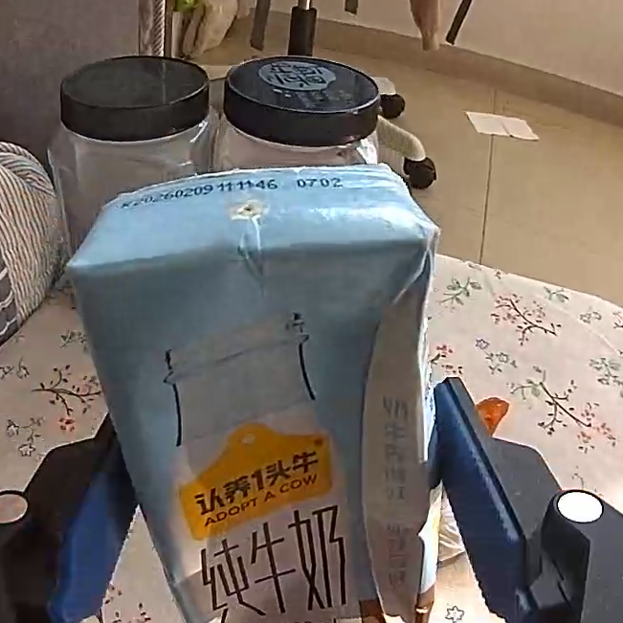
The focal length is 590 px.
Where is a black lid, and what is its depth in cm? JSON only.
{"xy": [292, 100], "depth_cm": 32.4}
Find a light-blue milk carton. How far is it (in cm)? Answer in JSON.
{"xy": [255, 311], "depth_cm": 8.4}
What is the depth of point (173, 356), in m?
0.084
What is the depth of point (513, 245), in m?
1.004
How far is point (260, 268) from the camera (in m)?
0.082
